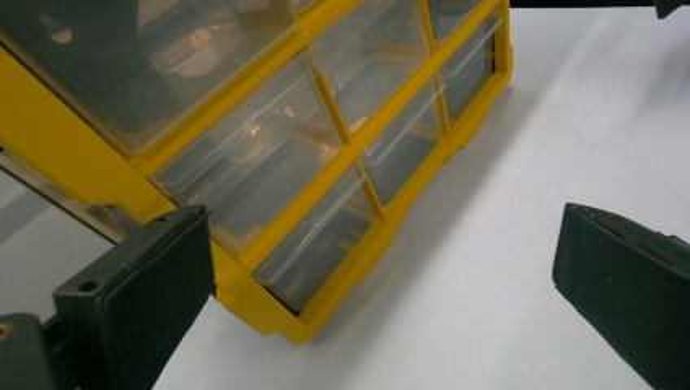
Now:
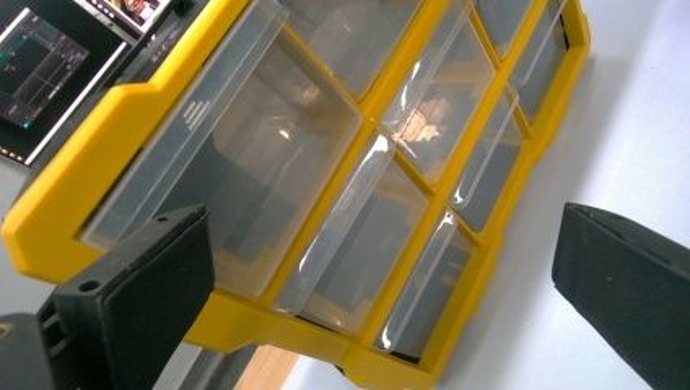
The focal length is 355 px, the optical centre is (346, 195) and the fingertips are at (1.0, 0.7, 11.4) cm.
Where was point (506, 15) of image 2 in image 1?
[448, 13]
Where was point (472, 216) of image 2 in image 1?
[381, 186]
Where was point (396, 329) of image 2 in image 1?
[276, 268]
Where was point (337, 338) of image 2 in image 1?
[215, 246]
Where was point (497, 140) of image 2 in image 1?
[417, 117]
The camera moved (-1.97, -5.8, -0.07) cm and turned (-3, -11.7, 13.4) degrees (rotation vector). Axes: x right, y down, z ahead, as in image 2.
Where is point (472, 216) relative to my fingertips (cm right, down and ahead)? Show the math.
Match in image 1: (381, 186)
Lens distortion: small
With the camera's turn undone = (381, 186) rotated by (3, 11.7, -13.4) degrees = (451, 150)
Shift in y = 150 - 216 = -66 px
Pixels from centre = 150 - 195 = -45 px
Depth = (focal length × move down - pixels from centre × move ahead) / shift = (355 × (-5.8) - (-45) × (-0.07)) / (-66) = (-2059 - 3.15) / (-66) = -2062.15 / (-66) = 31.2 cm
Right of the camera = (x - centre x) × depth / focal length = (472 - 346) × 31.2 / 355 = 11.1 cm
Down from the camera = (y - centre y) × depth / focal length = (216 - 195) × 31.2 / 355 = 1.8 cm
Offset = (right, down, depth) - fingertips = (11.1, 1.8, 31.2) - (1.0, 0.7, 11.4) = (10.1, 1.1, 19.8) cm
Would closing now pinch that exact spot? no
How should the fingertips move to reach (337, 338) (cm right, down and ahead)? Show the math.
Match in image 1: (215, 246)
Lens distortion: small
With the camera's turn undone = (215, 246) rotated by (3, 11.7, -13.4) degrees = (305, 244)
Shift in y = 244 - 338 = -94 px
Pixels from centre = 244 - 195 = 49 px
Depth = (focal length × move down - pixels from centre × move ahead) / shift = (355 × (-5.8) - 49 × (-0.07)) / (-94) = (-2059 - (-3.43)) / (-94) = -2055.57 / (-94) = 21.9 cm
Right of the camera = (x - centre x) × depth / focal length = (337 - 346) × 21.9 / 355 = -0.6 cm
Down from the camera = (y - centre y) × depth / focal length = (338 - 195) × 21.9 / 355 = 8.8 cm
Offset = (right, down, depth) - fingertips = (-0.6, 8.8, 21.9) - (1.0, 0.7, 11.4) = (-1.6, 8.1, 10.5) cm
Would closing now pinch that exact spot? no
